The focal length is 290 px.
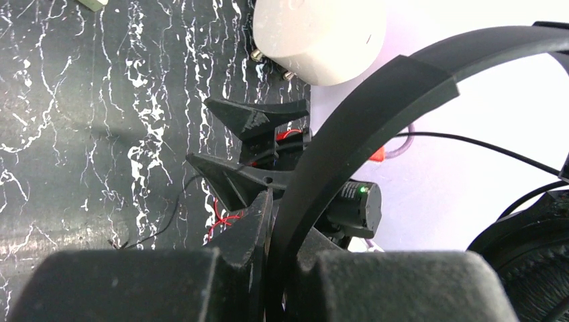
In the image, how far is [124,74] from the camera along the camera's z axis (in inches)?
16.87

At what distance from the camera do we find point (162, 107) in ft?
1.578

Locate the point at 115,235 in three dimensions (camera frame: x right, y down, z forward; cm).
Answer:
(-24.0, 10.4, 42.1)

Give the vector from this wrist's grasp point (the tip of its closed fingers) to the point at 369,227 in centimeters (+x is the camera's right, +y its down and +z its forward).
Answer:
(10.8, 5.7, 19.0)

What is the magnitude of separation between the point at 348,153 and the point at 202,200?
517mm

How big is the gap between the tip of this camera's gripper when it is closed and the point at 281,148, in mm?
198

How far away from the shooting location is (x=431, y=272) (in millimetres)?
33

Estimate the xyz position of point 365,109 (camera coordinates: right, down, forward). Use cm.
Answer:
(2.1, -1.3, 7.0)

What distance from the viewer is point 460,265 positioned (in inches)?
1.31

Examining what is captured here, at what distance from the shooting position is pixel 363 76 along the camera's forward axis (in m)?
0.810

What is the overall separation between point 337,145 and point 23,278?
437 mm

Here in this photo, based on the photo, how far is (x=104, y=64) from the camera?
407 millimetres

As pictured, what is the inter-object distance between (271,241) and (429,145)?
736 millimetres

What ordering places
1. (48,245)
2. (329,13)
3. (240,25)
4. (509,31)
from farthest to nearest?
(240,25) → (329,13) → (48,245) → (509,31)

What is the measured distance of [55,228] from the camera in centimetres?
36.2

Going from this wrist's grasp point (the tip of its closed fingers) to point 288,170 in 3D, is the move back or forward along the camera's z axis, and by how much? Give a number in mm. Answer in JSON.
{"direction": "forward", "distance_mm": 159}

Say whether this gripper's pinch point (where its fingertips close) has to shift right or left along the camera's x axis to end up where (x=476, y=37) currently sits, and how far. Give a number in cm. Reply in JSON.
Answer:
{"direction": "right", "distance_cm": 4.8}

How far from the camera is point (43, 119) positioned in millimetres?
351

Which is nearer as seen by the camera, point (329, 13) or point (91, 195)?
point (91, 195)

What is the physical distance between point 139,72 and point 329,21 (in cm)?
33.3

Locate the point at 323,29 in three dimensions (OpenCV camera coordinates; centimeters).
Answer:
(7.9, -24.1, 51.9)

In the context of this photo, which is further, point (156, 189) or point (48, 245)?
point (156, 189)

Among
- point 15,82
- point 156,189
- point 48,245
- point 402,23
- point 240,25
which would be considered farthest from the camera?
point 402,23

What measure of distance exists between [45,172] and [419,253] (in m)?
0.441

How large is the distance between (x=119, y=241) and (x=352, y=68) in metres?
0.539

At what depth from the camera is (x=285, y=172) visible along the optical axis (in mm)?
285

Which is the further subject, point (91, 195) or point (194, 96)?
point (194, 96)
